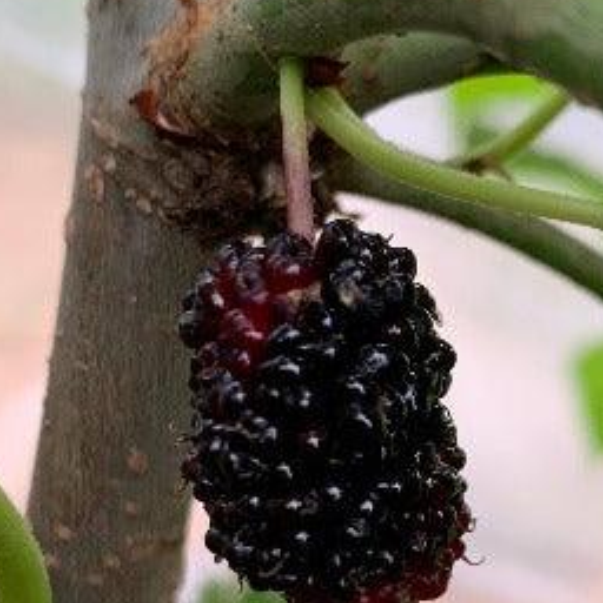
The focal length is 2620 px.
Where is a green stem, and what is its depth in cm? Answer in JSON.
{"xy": [540, 250], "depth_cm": 21.1}
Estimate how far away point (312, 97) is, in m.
0.171
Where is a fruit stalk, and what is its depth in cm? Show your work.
Position in the image: (295, 151)
Endpoints: (288, 57), (307, 241)
Span in the image = sqrt((307 - 288)^2 + (241 - 57)^2) = 185 px
True span: about 1.2 cm
Depth = focal length * true span / span in the image = 2620 * 1.2 / 185 = 17.0 cm
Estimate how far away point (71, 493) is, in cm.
20.9
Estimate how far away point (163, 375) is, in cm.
20.2
